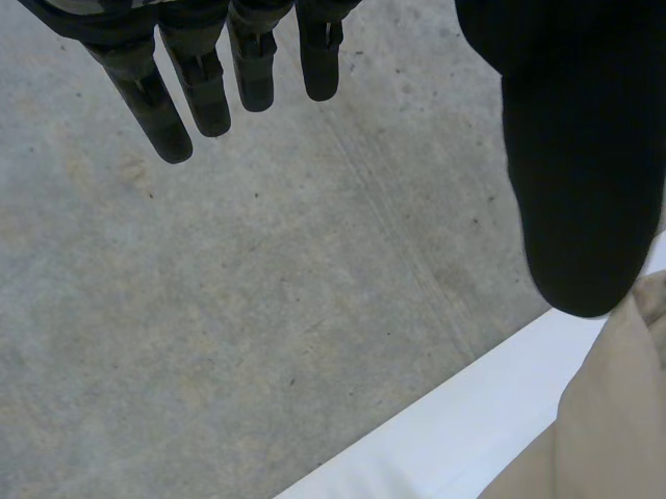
(1) How far is pixel [41, 241] from where the picture was taken?
Solution: The distance from the camera to pixel [41, 241] is 45.4 cm.
(2) Give me the range from the camera to pixel [167, 165].
Solution: The distance from the camera to pixel [167, 165] is 48.6 cm.
(3) Taking depth into account, what's the distance between pixel [398, 214] and pixel [221, 59]?
Solution: The actual distance between pixel [398, 214] and pixel [221, 59] is close to 29.7 cm.
(4) Estimate depth: pixel [380, 210].
Solution: The camera sees pixel [380, 210] at a depth of 52.4 cm.
(5) What's the distance to pixel [172, 325] from the camera position?
Solution: From the look of it, pixel [172, 325] is 46.7 cm from the camera.
(6) Where along the depth axis is pixel [221, 59], counting from the camera?
Solution: The z-distance from the camera to pixel [221, 59] is 51.1 cm.
(7) How far into the scene is pixel [398, 214], counting from the camera?
Solution: Seen from the camera, pixel [398, 214] lies at a depth of 52.7 cm.
(8) Camera-to-pixel [62, 52] range?
Solution: The image puts pixel [62, 52] at a depth of 48.0 cm.
